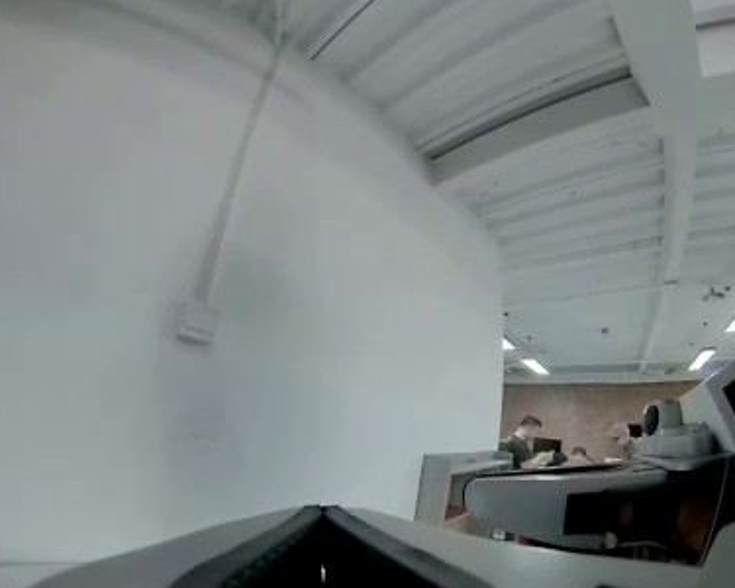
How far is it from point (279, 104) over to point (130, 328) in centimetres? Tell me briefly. Around 89.7 cm.
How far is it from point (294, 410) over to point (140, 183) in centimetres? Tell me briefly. Around 72.7 cm.
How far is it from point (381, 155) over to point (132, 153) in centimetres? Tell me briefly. Around 100.5 cm.
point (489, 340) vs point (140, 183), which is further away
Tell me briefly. I think point (489, 340).
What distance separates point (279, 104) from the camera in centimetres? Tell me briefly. Estimated at 97.5 cm.
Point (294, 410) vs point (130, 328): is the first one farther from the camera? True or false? True
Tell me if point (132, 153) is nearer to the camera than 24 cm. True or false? False
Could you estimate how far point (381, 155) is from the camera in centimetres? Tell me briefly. Approximately 133.7 cm.
